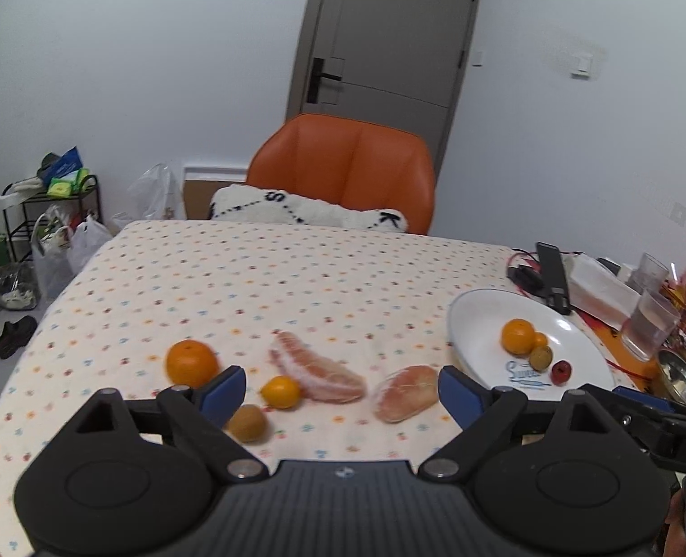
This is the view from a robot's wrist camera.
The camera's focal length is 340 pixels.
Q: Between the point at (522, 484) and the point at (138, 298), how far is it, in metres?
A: 0.356
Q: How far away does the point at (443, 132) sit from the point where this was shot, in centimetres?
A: 166.8
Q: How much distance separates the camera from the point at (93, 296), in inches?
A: 11.3
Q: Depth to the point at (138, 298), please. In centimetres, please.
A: 30.3
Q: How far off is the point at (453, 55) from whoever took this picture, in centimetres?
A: 143.3
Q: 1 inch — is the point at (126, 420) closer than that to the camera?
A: Nope
